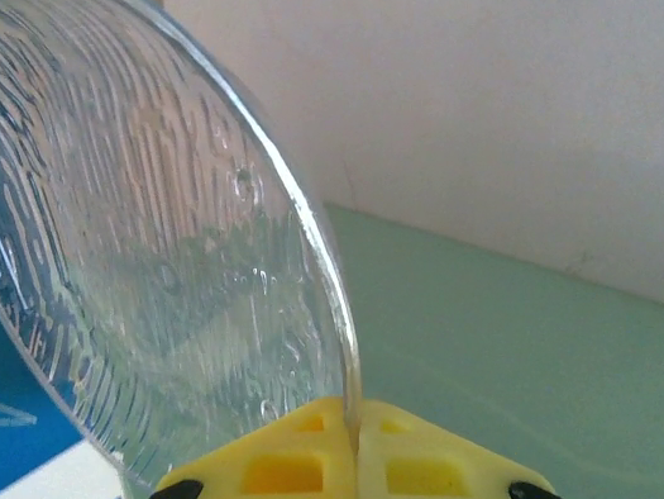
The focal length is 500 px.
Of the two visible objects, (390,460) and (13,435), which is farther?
(13,435)

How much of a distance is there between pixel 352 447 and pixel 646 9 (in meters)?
0.253

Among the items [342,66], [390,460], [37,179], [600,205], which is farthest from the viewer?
[342,66]

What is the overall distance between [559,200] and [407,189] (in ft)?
0.337

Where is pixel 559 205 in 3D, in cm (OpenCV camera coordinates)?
(13.2, -2.5, 28.3)

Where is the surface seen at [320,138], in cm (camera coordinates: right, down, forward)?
(-0.9, -8.5, 38.2)

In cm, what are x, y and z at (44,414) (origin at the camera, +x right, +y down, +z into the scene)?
(-29.4, 16.9, 51.4)

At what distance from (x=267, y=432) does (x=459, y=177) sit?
26.7 cm

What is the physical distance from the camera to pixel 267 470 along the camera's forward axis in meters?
0.073

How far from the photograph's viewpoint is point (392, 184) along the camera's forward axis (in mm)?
354

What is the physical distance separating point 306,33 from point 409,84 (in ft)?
0.300

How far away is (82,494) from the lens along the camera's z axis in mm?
591

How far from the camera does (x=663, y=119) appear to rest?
0.774 feet

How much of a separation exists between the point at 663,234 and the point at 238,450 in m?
0.262

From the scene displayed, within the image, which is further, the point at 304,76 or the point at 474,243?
the point at 304,76

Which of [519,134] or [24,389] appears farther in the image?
[24,389]

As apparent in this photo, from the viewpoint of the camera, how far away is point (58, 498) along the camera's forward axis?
567mm

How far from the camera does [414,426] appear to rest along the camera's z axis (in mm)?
81

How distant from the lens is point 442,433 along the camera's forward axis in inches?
3.05

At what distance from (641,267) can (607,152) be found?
66 mm

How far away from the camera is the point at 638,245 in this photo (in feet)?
0.862

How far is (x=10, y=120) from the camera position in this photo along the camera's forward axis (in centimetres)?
13.9

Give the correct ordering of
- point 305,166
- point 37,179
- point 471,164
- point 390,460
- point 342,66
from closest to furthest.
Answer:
point 390,460 < point 37,179 < point 471,164 < point 342,66 < point 305,166
